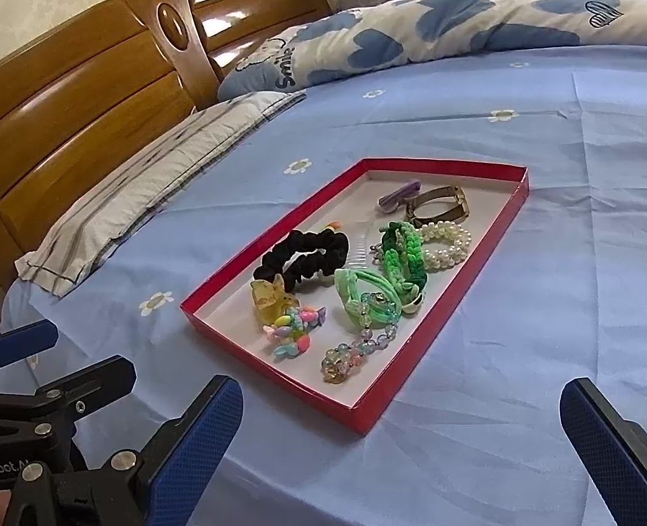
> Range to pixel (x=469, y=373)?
20.9 centimeters.
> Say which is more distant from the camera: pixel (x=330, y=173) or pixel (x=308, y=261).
Pixel (x=330, y=173).
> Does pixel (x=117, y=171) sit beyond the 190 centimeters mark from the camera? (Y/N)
N.
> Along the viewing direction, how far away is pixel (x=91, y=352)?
37.7 centimeters.
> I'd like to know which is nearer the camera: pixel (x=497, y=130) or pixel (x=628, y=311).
Pixel (x=628, y=311).
